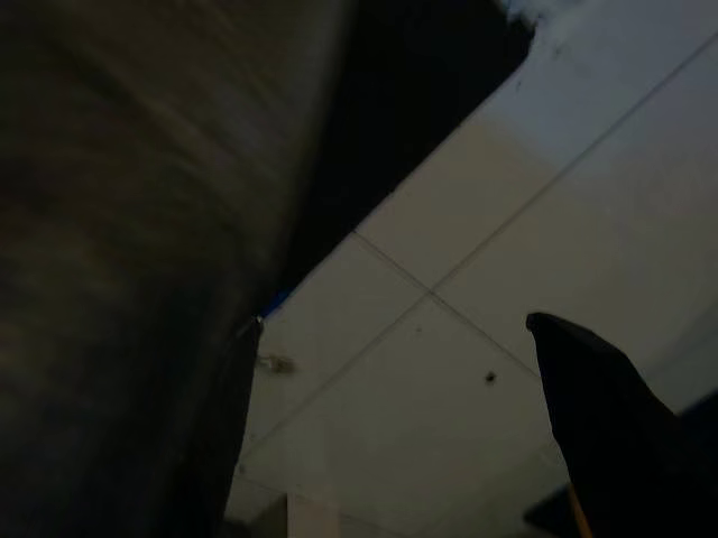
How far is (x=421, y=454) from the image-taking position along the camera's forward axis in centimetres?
77.7

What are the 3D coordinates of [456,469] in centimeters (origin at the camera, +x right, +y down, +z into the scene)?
(17.1, 36.2, 79.9)

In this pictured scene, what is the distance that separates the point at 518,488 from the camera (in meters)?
0.857

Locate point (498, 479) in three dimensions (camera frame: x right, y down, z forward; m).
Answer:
(0.254, 0.392, 0.825)

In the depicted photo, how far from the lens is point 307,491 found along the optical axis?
0.792 metres

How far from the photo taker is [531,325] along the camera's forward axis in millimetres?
111

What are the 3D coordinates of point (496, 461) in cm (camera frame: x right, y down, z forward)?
(24.3, 34.9, 80.2)

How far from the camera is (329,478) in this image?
782mm

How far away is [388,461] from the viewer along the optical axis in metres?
0.775

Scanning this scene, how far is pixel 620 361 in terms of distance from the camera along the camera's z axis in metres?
0.085

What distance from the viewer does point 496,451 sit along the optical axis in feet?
2.601

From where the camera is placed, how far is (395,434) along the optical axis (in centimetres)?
75.7
